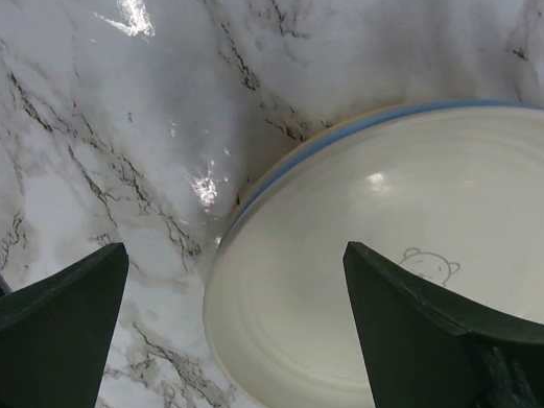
* **pixel 22,8 range from camera (millimeters):** 169
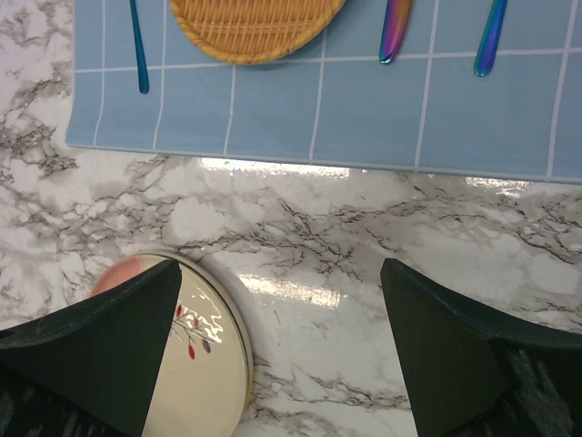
* **pixel 417,81 range from camera (millimeters):** 260
